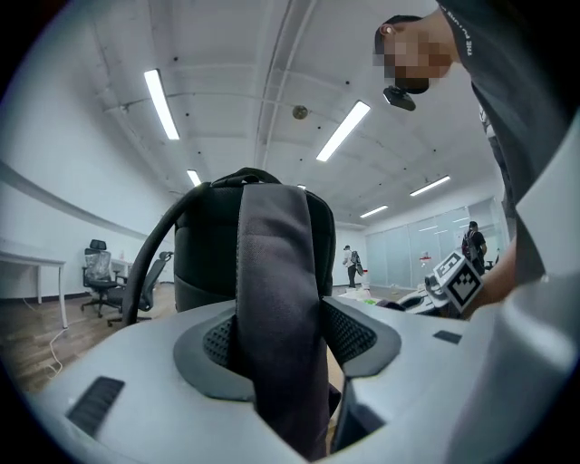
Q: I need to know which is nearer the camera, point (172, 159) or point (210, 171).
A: point (172, 159)
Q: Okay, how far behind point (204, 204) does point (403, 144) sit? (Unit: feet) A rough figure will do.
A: 8
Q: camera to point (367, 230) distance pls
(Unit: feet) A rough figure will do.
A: 20
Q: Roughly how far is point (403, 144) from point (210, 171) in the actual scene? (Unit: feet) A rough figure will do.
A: 17
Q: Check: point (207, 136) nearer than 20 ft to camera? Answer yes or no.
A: Yes
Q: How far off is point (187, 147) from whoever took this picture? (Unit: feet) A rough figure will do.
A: 8
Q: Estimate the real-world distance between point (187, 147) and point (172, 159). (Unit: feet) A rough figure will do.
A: 2
